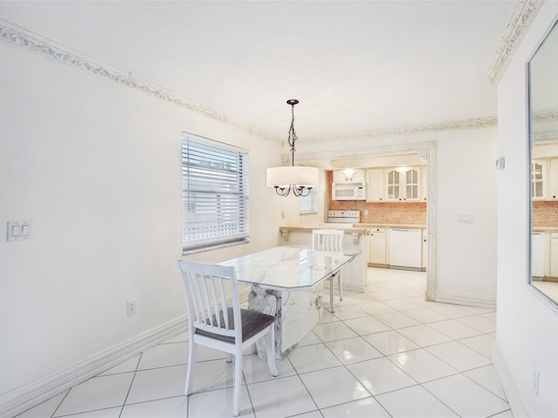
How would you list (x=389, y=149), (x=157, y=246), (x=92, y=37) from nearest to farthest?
1. (x=92, y=37)
2. (x=157, y=246)
3. (x=389, y=149)

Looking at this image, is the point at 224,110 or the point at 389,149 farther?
the point at 389,149

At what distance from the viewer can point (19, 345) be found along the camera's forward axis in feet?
5.96

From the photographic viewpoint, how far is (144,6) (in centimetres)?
160

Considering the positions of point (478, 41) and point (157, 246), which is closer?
point (478, 41)

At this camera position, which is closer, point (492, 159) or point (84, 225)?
point (84, 225)

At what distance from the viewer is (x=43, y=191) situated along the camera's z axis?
192 cm

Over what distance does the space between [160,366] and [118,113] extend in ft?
6.57

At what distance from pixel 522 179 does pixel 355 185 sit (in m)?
4.66

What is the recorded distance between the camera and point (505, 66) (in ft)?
6.44

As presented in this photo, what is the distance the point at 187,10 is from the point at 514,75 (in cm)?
198

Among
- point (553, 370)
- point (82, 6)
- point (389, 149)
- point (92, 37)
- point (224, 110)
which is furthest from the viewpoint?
point (389, 149)

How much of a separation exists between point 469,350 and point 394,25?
8.50ft

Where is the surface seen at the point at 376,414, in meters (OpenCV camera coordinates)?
(0.58, 1.22, 1.74)

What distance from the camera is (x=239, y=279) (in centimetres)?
210

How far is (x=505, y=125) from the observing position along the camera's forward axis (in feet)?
6.49

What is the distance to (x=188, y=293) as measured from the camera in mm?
1929

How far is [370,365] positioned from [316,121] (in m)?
2.63

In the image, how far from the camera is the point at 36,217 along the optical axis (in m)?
1.89

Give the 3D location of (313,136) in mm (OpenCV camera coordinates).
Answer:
(517, -1060, 4334)

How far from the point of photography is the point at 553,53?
4.14 ft

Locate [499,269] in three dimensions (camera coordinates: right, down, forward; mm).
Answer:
(1649, 450, 2170)

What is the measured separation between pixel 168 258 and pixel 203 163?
108 centimetres
